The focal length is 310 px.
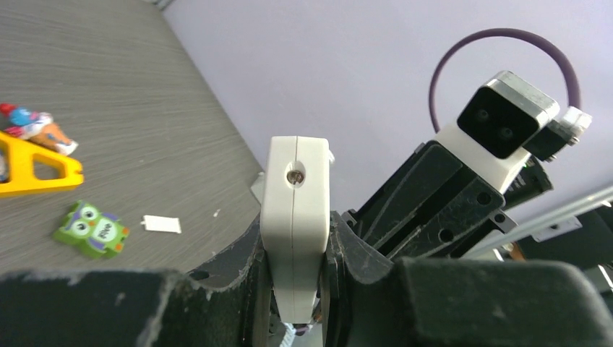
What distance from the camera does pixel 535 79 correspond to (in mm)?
703

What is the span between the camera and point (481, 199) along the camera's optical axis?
18.8cm

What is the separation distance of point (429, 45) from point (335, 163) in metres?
0.368

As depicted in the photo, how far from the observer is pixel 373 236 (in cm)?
18.6

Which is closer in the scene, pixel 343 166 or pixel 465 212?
pixel 465 212

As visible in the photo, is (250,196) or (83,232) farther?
(250,196)

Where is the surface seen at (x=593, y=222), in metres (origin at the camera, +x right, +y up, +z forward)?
(0.772, -0.129, 0.832)

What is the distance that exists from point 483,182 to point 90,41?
65.3cm

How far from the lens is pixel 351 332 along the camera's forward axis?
6.5 cm

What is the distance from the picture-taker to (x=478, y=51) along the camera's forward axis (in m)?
0.717

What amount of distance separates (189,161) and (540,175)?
55.3cm

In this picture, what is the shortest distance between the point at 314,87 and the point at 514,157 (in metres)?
0.670

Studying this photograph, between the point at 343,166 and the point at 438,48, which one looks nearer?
the point at 438,48

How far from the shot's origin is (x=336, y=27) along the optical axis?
77.7cm

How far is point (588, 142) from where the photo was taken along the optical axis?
70.7cm

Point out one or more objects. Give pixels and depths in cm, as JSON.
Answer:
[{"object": "green owl block", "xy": [92, 228], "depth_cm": 36.3}, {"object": "small white cover", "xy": [161, 224], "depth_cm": 47.4}, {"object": "white remote control", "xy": [296, 210], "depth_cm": 8.8}]

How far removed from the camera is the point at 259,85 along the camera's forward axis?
85.4cm

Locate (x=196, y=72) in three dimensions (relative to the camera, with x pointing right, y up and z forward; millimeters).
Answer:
(-291, 271, 827)
